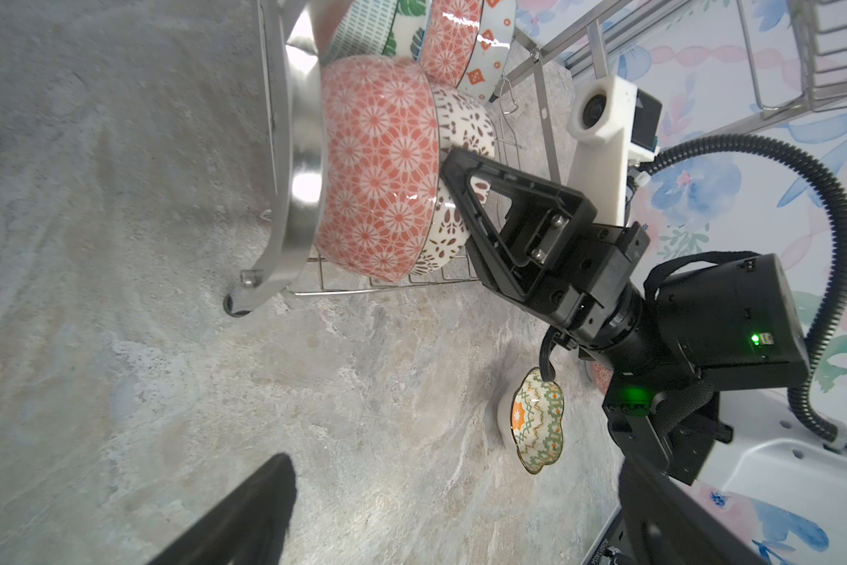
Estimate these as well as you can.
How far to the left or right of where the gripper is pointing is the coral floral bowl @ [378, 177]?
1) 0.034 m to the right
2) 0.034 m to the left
2) 0.034 m to the left
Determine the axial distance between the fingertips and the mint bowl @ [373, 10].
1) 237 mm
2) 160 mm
2) 160 mm
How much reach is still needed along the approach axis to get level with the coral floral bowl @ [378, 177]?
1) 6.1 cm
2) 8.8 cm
2) 8.8 cm
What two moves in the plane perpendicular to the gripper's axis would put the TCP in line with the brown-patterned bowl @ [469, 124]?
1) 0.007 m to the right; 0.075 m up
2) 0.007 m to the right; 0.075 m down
1) 0.007 m to the right; 0.075 m up
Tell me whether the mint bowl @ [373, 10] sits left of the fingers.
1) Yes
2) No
1) Yes
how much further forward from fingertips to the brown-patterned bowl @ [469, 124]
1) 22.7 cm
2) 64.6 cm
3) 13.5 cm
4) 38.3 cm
3) 13.5 cm
